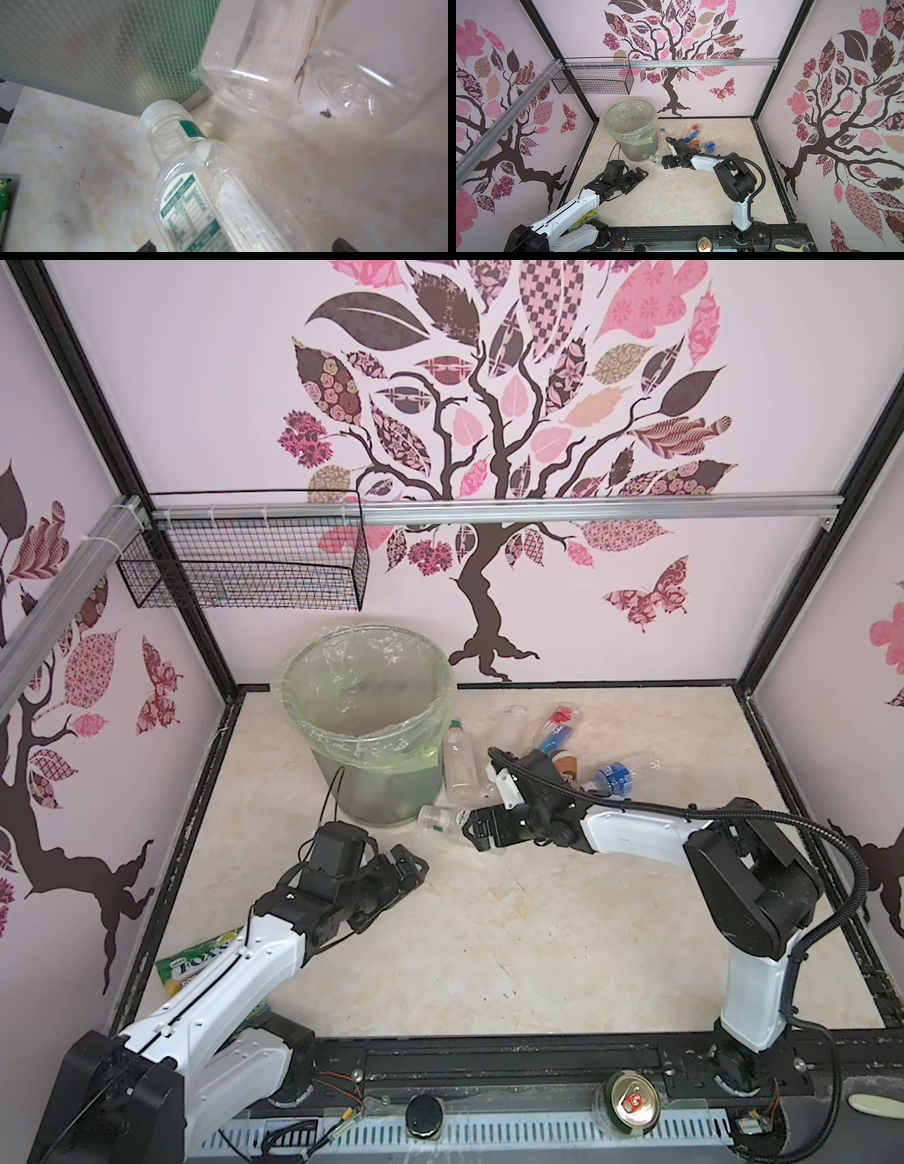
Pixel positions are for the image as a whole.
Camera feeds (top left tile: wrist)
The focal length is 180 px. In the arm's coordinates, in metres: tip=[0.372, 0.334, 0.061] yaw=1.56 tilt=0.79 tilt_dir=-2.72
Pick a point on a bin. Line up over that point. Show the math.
Bin: pixel (105, 50)
Where the gripper would land: (265, 232)
Error right in the image ≈ -0.064 m
Error up in the image ≈ 0.100 m
Image right, in the arm's axes = (cos(yaw), sin(yaw)) = (cos(1.56), sin(1.56)) = (0.011, 1.000)
Image up, in the arm's axes = (-sin(yaw), cos(yaw)) = (-1.000, 0.011)
Move = error right × image right + error up × image up = -0.064 × (0.011, 1.000) + 0.100 × (-1.000, 0.011) = (-0.101, -0.063) m
Goal = tip + move = (0.372, 0.334) + (-0.101, -0.063) = (0.271, 0.271) m
Distance to move = √((-0.101)² + (-0.063)²) = 0.119 m
Lined up before moving (within 0.02 m)? 0.119 ≥ 0.02, so no
